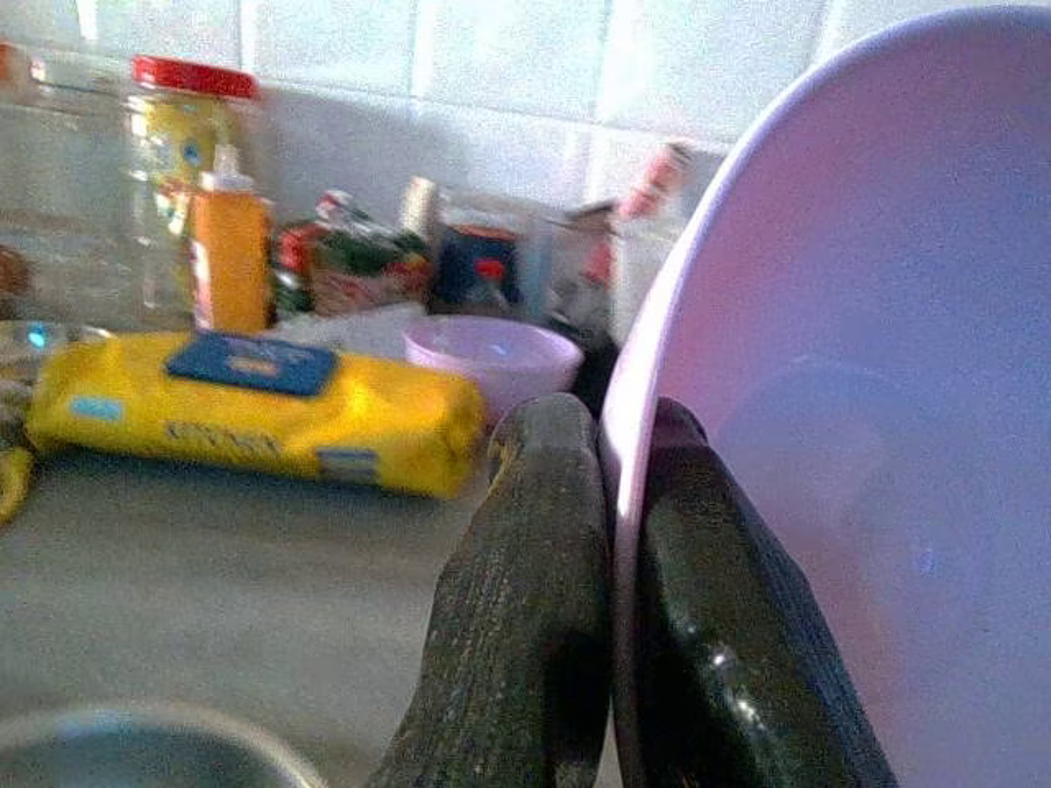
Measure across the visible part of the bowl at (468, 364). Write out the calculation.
Physical size ≈ 12.5 cm
Endpoints: (405, 350), (569, 387)
Size in the image = √((569 - 405)² + (387 - 350)²) = 168 px
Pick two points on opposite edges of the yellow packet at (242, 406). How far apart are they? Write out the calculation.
Physical size ≈ 24.1 cm
Endpoints: (38, 383), (480, 434)
Size in the image = √((480 - 38)² + (434 - 383)²) = 445 px
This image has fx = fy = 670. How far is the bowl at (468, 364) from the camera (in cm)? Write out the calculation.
Distance from the camera = focal length · physical size / size in the image = 670 · 12.5 / 168 = 49.9 cm
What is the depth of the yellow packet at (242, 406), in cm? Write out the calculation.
Distance from the camera = focal length · physical size / size in the image = 670 · 24.1 / 445 = 36.3 cm
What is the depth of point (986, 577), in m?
0.14
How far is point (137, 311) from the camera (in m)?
0.64
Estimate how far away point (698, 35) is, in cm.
59.8
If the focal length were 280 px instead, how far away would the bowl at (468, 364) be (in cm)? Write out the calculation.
Distance from the camera = focal length · physical size / size in the image = 280 · 12.5 / 168 = 20.8 cm
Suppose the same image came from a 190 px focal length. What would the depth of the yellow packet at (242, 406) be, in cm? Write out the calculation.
Distance from the camera = focal length · physical size / size in the image = 190 · 24.1 / 445 = 10.3 cm
